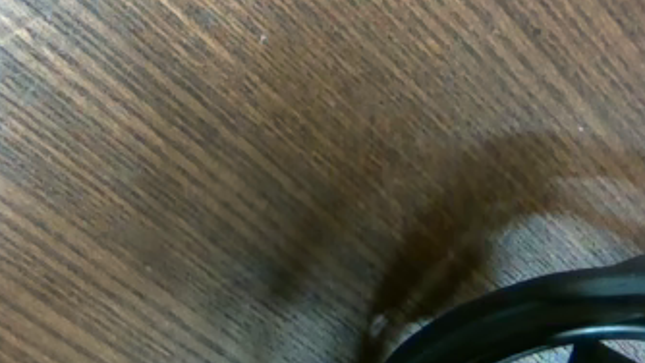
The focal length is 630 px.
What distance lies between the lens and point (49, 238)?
9.3 cm

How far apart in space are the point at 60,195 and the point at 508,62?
71 millimetres

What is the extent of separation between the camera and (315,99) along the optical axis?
0.09 m

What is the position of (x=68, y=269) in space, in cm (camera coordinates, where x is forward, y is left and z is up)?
(9.5, 3.9, -1.4)

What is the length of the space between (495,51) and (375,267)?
0.04 m

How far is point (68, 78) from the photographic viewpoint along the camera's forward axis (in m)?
0.09

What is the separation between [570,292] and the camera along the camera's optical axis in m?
0.10

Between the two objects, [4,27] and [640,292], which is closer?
[4,27]

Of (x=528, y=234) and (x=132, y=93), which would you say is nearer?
(x=132, y=93)

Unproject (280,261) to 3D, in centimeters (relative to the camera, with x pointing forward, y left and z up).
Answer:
(10.2, 0.7, -1.3)

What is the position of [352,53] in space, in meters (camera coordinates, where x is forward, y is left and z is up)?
(0.093, -0.004, 0.019)

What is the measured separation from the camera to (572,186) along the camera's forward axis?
0.11 m

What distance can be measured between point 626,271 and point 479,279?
2.4 centimetres

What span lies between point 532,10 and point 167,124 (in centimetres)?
5.8

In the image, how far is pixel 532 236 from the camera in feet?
0.36

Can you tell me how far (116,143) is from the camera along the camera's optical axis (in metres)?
0.09

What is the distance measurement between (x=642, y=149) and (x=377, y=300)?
0.05 meters

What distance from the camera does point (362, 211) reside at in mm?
102

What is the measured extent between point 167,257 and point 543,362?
0.07m

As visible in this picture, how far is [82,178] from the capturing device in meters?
0.09
